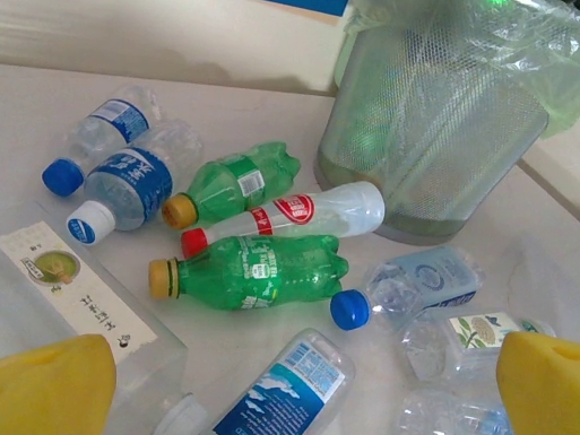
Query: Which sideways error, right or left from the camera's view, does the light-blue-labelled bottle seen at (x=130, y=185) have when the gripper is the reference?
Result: left
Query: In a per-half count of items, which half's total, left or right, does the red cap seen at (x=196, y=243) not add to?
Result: right
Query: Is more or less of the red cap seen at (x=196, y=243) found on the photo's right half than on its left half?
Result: less
